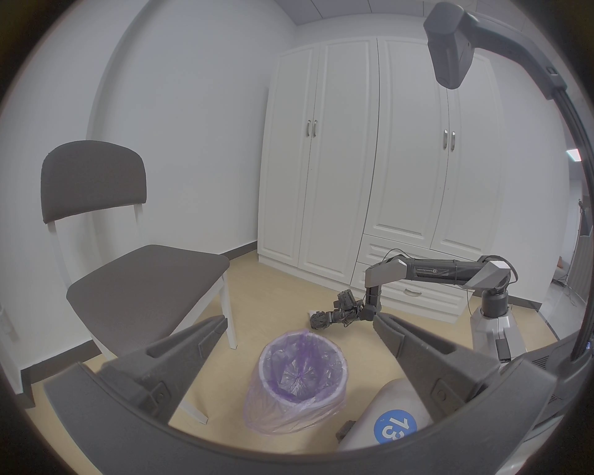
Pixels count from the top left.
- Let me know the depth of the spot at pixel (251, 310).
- Roughly 82.8cm from the viewpoint.
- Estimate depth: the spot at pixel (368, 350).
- It's roughly 62.1cm from the lens.
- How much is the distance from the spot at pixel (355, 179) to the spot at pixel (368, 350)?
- About 89.6cm.
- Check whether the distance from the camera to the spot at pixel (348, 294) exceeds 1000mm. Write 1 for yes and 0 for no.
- 0
